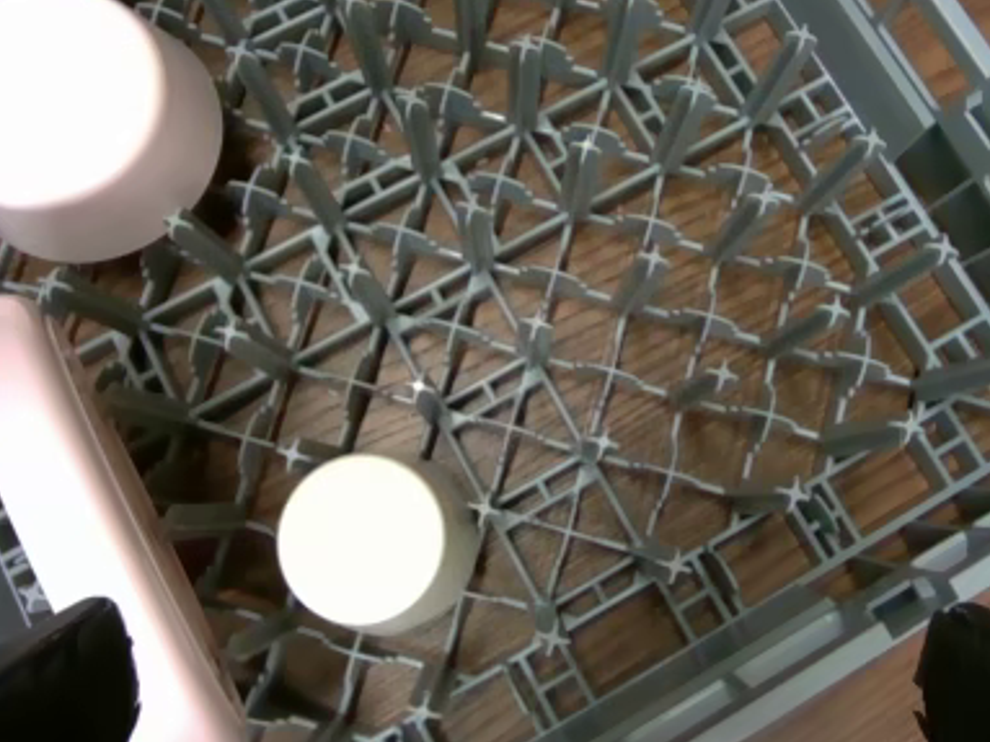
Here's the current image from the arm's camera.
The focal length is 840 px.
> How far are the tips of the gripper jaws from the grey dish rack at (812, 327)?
Approx. 0.312 metres.
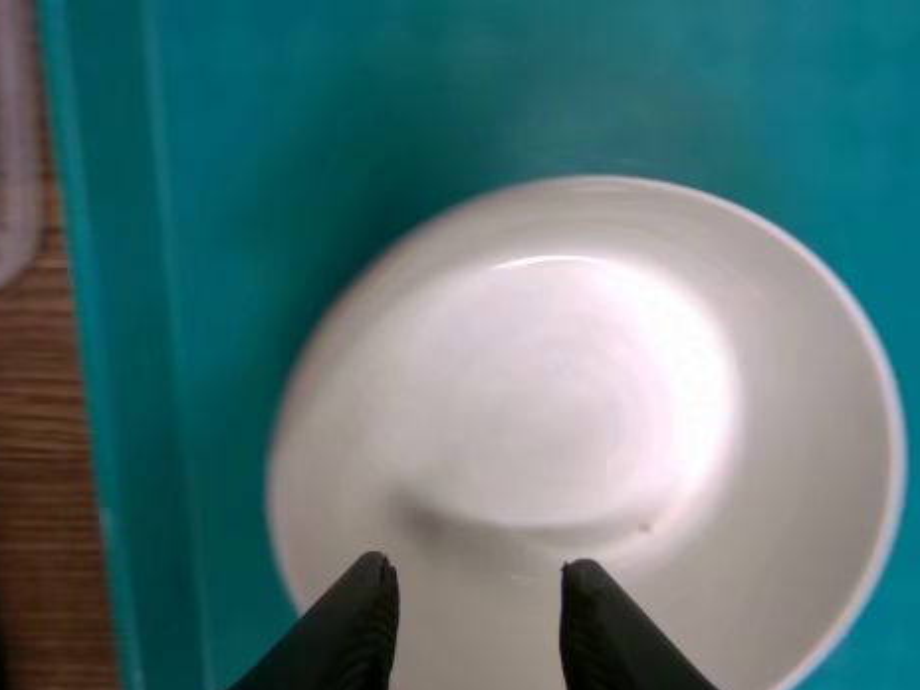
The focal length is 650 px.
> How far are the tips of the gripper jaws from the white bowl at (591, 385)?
Approx. 0.071 metres.
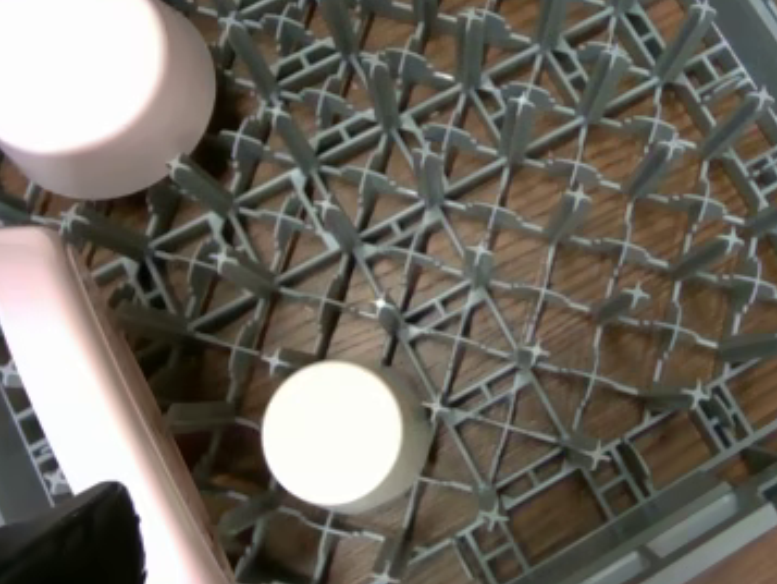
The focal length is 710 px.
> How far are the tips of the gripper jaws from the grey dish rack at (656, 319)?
Approx. 0.323 metres.
